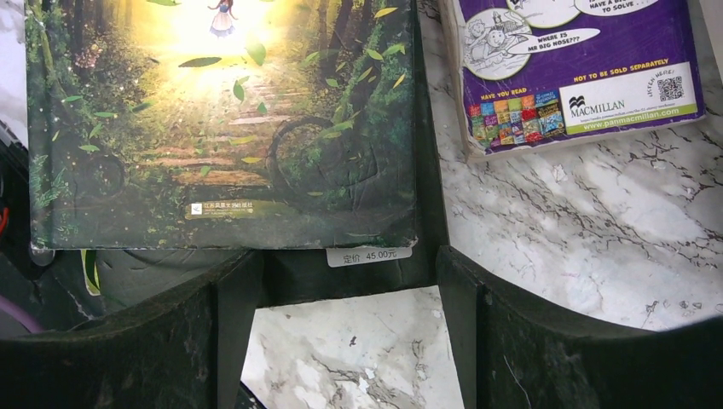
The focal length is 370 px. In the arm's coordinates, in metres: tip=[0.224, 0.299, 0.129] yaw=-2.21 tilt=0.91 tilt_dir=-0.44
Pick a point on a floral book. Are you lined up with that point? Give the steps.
Floral book: at (219, 110)
Going straight down, the gripper lands at: (348, 252)
Error right in the image ≈ -0.043 m
Error up in the image ≈ 0.055 m
Image right, in the arm's axes = (cos(yaw), sin(yaw)) = (cos(-2.21), sin(-2.21)) = (-0.597, -0.803)
Image up, in the arm's axes = (-sin(yaw), cos(yaw)) = (0.803, -0.597)
Move = error right × image right + error up × image up = -0.043 × (-0.597, -0.803) + 0.055 × (0.803, -0.597) = (0.070, 0.002) m
New position = tip + move = (0.224, 0.299) + (0.070, 0.002) = (0.294, 0.301) m
Length of the move = √(0.070² + 0.002²) = 0.070 m
Lined up (within 0.02 m)? 0.070 ≥ 0.02, so no
